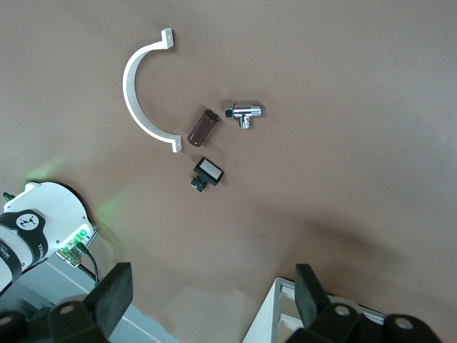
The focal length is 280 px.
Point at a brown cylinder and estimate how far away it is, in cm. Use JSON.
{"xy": [208, 119], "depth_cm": 45.0}
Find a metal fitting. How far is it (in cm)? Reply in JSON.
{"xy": [241, 112], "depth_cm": 43.6}
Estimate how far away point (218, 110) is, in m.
0.464
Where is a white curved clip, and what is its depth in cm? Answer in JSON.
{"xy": [133, 107], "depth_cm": 48.2}
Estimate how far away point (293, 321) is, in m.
0.527
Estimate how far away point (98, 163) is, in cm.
58.7
